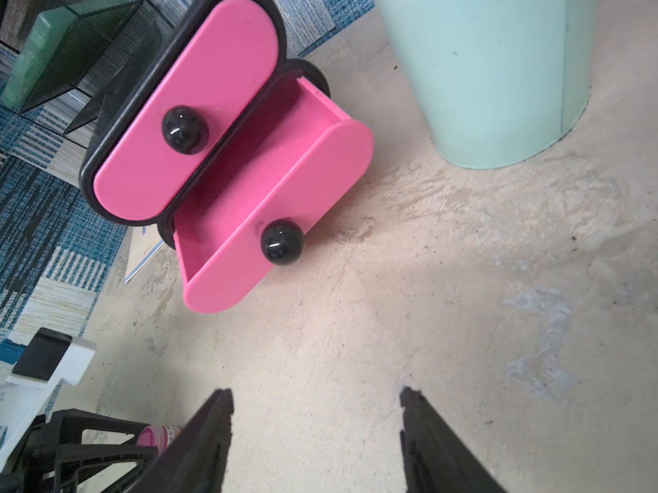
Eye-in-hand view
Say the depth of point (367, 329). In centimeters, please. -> Seen from the camera, point (367, 329) lies at a depth of 23.3cm.
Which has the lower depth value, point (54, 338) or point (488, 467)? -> Point (54, 338) and point (488, 467) differ in depth, and the closer of them is point (488, 467).
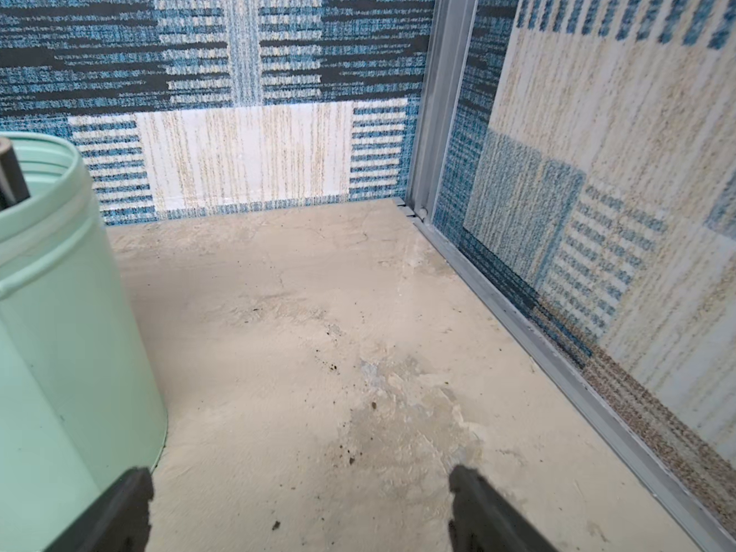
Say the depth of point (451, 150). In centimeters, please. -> Seen from the camera, point (451, 150) lies at a depth of 49.8cm.
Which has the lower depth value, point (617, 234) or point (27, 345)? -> Point (617, 234) and point (27, 345) differ in depth, and the closer of them is point (27, 345).
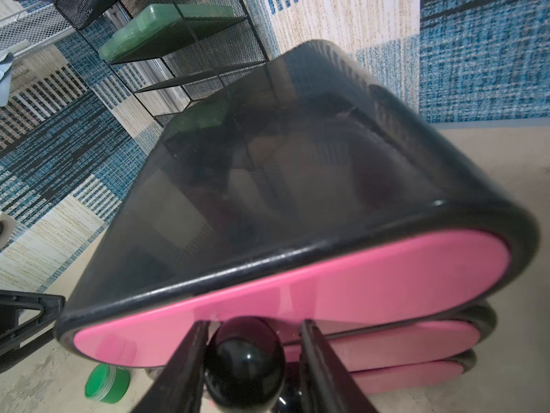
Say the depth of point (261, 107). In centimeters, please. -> Seen from the camera, point (261, 107) lies at a depth of 16.8cm.
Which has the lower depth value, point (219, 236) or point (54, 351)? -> Point (219, 236) and point (54, 351) differ in depth, and the closer of them is point (219, 236).
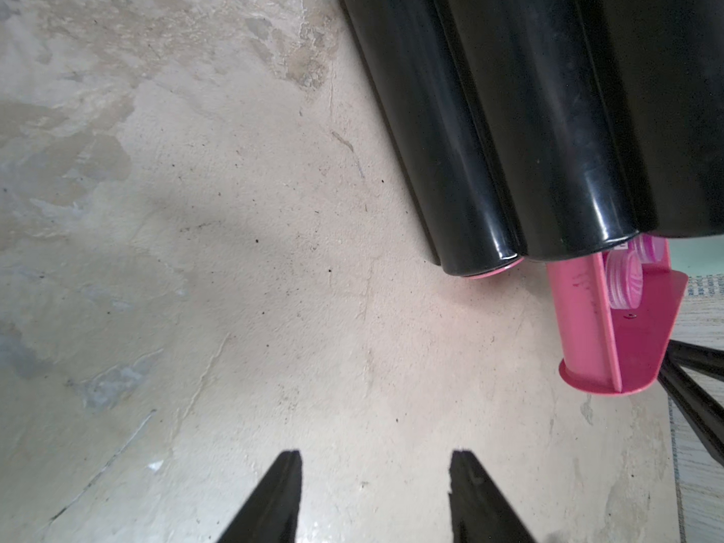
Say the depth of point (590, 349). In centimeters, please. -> Seen from the camera, point (590, 349) lies at a depth of 18.4cm.
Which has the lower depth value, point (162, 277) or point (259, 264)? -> Point (162, 277) and point (259, 264) differ in depth, and the closer of them is point (162, 277).
